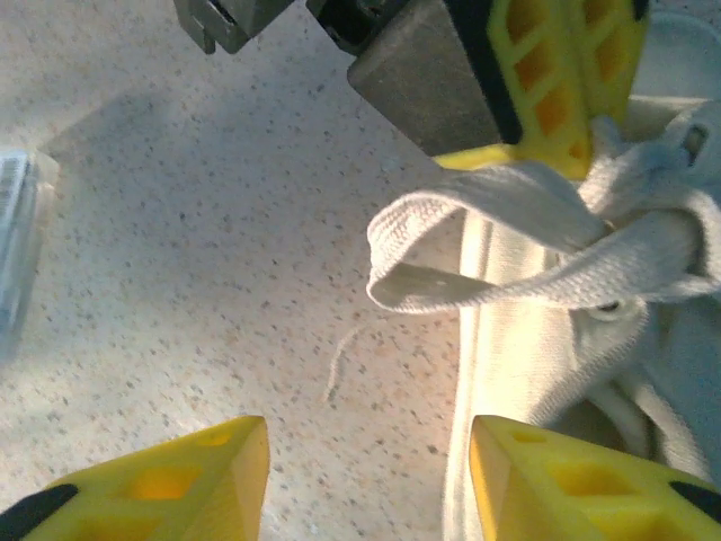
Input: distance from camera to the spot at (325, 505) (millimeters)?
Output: 193 mm
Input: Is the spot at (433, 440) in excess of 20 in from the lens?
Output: No
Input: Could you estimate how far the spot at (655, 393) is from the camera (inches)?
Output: 4.3 in
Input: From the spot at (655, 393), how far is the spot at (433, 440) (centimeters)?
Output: 10.1 cm
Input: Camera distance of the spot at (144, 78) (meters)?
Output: 0.276 m
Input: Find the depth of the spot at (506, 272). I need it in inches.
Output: 6.2 in
